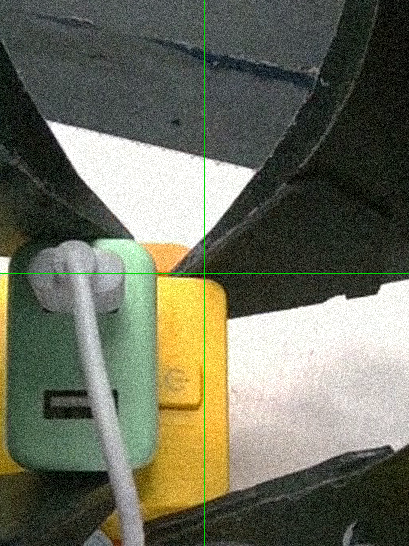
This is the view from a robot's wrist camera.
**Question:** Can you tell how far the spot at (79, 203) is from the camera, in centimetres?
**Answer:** 11.3

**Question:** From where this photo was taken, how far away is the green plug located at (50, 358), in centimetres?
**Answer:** 11.9

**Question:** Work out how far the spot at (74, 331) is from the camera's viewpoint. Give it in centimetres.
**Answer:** 12.0

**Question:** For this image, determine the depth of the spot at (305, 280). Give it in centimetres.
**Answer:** 19.4

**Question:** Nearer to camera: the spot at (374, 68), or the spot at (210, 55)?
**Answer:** spot at (374, 68)

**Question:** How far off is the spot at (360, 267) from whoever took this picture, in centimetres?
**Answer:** 19.1

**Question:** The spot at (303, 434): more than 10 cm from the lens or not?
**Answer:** Yes

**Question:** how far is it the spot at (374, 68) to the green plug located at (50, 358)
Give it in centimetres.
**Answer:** 8.1

